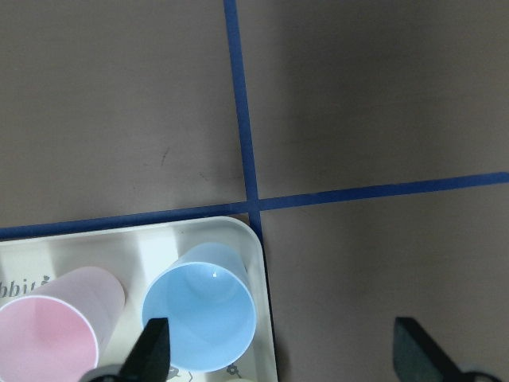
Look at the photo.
Would translating the cup in the image's +x direction increase its horizontal distance from the gripper? Yes or no?
no
If the gripper heads right from where it is now, is it moving toward the cream rectangular tray at <137, 252>? Yes or no?
no
In the direction the gripper is pointing, would moving 28 cm take the fingertips beyond the cream rectangular tray at <137, 252>? Yes or no?
yes
In the direction the gripper is pointing, would moving 20 cm leave the fingertips short of the cup? Yes or no?
no
